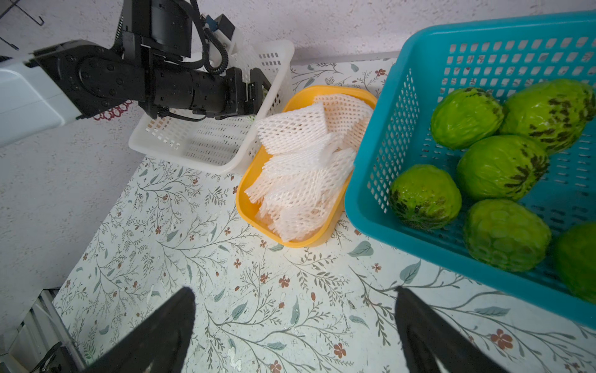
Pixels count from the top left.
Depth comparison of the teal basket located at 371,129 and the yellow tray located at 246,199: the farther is the yellow tray.
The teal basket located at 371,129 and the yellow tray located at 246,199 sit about 21.0 cm from each other.
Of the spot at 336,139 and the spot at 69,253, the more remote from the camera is the spot at 69,253.
